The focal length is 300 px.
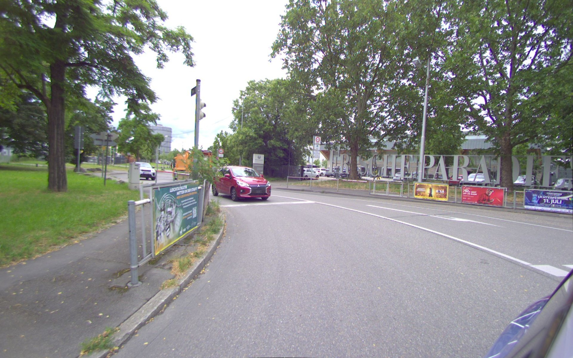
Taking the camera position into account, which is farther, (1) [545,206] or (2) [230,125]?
(2) [230,125]

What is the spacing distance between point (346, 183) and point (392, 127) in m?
6.97

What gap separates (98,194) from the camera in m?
9.83

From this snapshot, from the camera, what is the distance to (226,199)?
42.5ft

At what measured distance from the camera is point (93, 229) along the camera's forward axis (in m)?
5.66

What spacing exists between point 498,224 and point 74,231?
33.6 ft

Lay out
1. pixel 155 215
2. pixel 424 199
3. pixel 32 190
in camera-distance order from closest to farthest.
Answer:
1. pixel 155 215
2. pixel 32 190
3. pixel 424 199

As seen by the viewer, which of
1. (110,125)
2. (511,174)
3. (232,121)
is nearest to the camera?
(511,174)

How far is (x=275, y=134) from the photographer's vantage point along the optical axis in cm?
3753

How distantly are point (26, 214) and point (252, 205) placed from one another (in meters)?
6.48

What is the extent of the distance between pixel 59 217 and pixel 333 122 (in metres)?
23.0

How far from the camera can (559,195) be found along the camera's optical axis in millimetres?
13285

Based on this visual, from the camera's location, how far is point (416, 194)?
17.7 meters

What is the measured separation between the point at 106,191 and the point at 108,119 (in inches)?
1455

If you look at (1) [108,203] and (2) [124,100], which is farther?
(2) [124,100]

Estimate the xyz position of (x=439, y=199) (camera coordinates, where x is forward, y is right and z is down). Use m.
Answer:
(16.89, 8.95, 1.29)

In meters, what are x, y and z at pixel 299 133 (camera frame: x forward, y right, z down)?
(25.36, 1.45, -3.46)

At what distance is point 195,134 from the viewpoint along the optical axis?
25.6 feet

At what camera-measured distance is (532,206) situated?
1399 centimetres

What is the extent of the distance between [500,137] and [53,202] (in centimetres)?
2350

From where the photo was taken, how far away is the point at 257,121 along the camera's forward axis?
116ft

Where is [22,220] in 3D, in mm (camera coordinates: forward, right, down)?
(5395, -4741, 793)

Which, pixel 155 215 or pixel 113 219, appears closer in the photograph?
pixel 155 215
